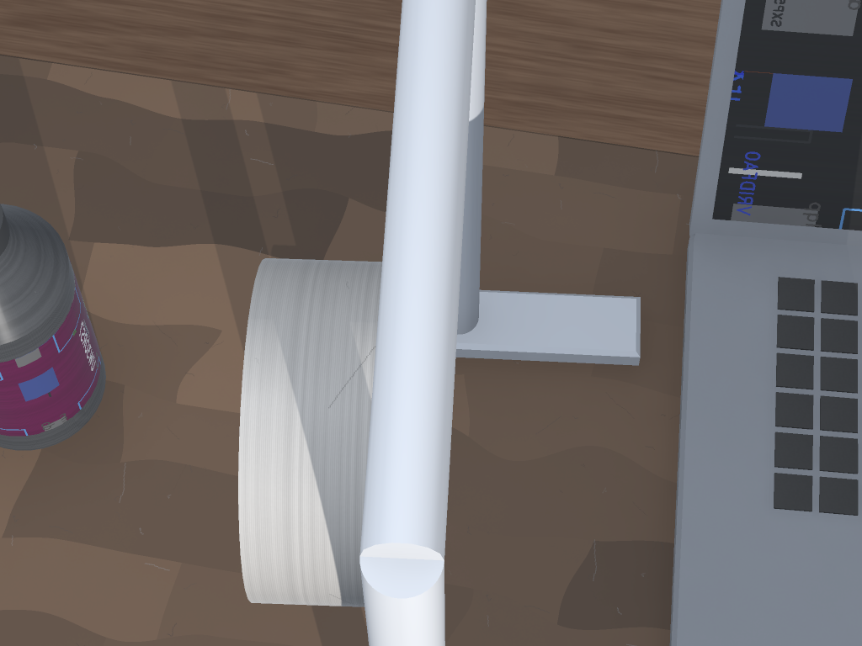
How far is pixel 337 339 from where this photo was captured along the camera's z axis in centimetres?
53.4

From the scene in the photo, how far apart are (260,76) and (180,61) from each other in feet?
0.235

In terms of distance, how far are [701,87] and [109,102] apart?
874 millimetres

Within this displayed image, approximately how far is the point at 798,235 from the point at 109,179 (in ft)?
1.039

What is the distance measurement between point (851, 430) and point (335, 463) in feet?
1.306

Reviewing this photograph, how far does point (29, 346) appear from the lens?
0.806 m

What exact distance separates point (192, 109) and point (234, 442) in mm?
175

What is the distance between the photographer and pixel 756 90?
85.9 cm

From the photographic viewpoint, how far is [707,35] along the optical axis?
69.69 inches

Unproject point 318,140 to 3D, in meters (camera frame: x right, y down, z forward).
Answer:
(-0.053, -0.085, 0.954)

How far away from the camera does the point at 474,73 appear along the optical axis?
0.719 m

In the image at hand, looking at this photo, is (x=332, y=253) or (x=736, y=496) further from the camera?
(x=332, y=253)

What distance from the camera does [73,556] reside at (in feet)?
2.816

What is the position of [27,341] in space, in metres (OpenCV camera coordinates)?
(-0.159, 0.007, 0.802)

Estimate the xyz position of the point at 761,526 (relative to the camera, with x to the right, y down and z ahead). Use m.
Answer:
(0.138, 0.085, 0.849)

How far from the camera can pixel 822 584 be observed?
0.837 m

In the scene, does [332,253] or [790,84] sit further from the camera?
[332,253]

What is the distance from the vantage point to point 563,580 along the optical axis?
85.1 centimetres

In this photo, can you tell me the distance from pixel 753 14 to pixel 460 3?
0.374 m

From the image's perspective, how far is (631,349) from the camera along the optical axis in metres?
0.888
